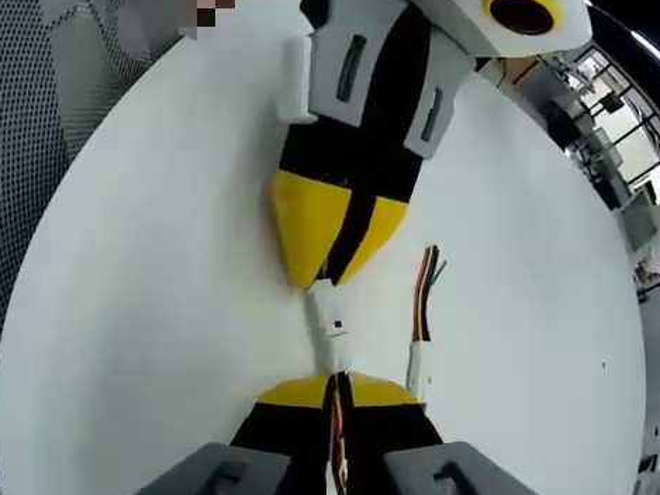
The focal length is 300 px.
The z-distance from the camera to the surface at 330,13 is 0.074 m.
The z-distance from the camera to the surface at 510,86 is 3.156 m.
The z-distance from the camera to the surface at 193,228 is 0.135 m.
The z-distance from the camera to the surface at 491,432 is 0.154 m.
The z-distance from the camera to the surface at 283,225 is 0.118 m.
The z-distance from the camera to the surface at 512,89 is 3.178 m.
